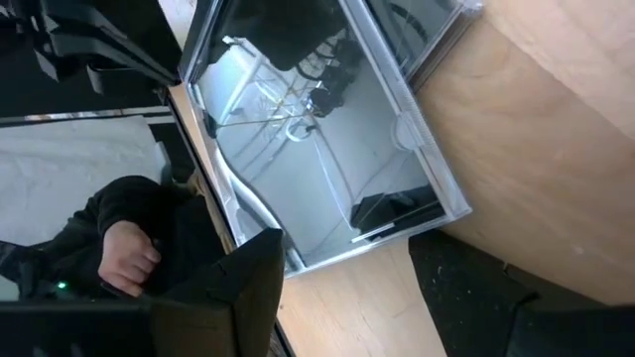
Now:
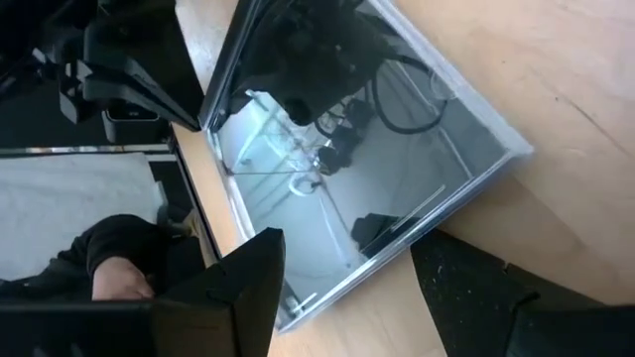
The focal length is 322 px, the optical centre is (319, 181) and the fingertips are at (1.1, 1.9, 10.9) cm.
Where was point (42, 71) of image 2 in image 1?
[20, 27]
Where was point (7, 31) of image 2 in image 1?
out of view
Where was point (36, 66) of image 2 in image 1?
[11, 22]
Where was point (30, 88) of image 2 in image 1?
[9, 47]
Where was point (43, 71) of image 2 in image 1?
[21, 27]
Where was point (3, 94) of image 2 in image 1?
out of view
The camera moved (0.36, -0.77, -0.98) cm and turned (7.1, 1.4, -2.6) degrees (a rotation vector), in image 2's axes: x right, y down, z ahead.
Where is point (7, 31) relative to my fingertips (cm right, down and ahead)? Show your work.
Match in image 1: out of view, so can't triangulate
Estimated depth: about 18.3 cm
Right of the camera: about -17.9 cm
Down from the camera: about -8.6 cm
Offset = (right, down, depth) - fingertips = (-17.9, -8.6, 18.3) - (1.1, 1.9, 10.9) = (-19.0, -10.5, 7.4) cm
Would the fingertips close on that exact spot? no
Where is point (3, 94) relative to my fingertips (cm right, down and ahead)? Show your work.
Match in image 1: out of view, so can't triangulate
Estimated depth: about 17.9 cm
Right of the camera: about -17.8 cm
Down from the camera: about -4.9 cm
Offset = (right, down, depth) - fingertips = (-17.8, -4.9, 17.9) - (1.1, 1.9, 10.9) = (-18.9, -6.8, 7.0) cm
Would the fingertips close on that exact spot? no
